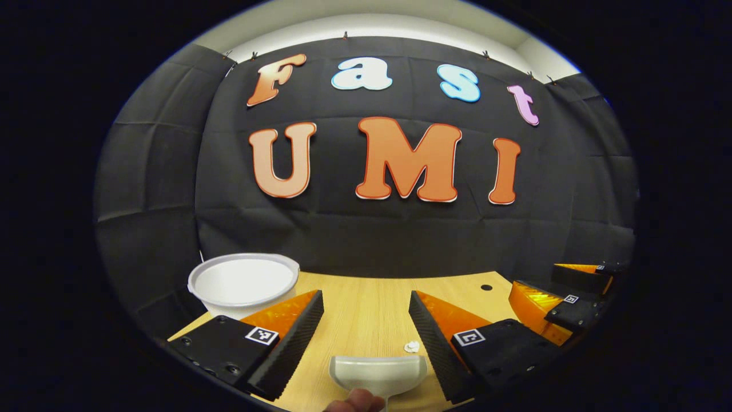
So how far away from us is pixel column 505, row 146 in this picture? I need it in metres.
0.442 metres

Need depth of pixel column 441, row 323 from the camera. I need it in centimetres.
7.9 centimetres

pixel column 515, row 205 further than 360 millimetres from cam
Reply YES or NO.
YES

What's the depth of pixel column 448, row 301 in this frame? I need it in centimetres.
40.4 centimetres

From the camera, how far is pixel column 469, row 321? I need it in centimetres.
7.4 centimetres

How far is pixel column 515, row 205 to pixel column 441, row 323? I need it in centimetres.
65.1 centimetres

